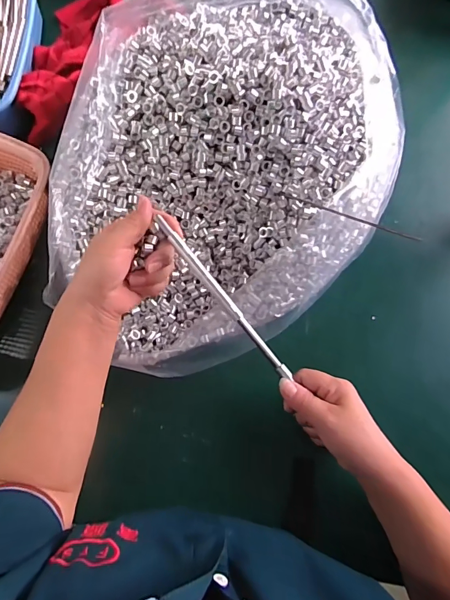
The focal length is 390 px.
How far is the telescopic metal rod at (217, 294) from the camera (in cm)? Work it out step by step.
Edge pixels: (154, 216), (287, 379)
Real size: about 20.8 cm
Apparent size = sqrt((287 - 154)^2 + (379 - 216)^2) = 210 px
Depth = focal length * real size / apparent size = 390 * 20.8 / 210 = 38.6 cm
